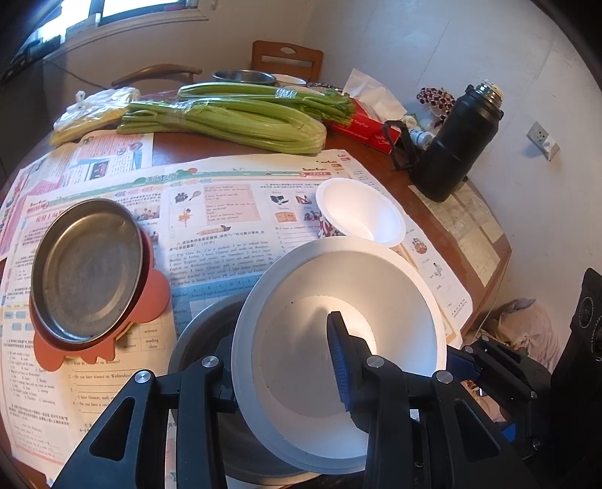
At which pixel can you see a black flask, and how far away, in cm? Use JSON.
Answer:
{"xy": [455, 151], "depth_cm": 32.7}

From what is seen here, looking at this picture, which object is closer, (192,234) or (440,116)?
(192,234)

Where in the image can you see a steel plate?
(87, 271)

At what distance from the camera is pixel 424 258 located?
31.0 centimetres

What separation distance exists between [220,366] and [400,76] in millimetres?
1101

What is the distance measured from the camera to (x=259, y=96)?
0.371 m

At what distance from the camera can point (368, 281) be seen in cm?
12.3

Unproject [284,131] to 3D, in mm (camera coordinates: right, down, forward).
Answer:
(-20, -199, 328)

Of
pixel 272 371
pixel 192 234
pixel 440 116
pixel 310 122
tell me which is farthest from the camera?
pixel 440 116

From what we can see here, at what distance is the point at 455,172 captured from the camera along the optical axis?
0.358m

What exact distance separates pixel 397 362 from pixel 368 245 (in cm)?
7.2

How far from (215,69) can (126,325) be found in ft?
4.534

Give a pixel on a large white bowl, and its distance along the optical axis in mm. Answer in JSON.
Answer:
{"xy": [376, 286], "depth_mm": 123}

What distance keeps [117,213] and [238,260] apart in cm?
13.6

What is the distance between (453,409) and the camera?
4.8 centimetres

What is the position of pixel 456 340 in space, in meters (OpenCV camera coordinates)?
(0.213, 0.110, 0.241)

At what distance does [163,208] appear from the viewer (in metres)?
0.237

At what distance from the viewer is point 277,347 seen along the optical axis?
12.0 centimetres

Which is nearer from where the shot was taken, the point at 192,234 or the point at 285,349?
the point at 285,349

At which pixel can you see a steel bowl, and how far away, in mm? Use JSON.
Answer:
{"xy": [199, 339], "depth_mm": 140}

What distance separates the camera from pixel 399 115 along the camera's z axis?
43.2 cm
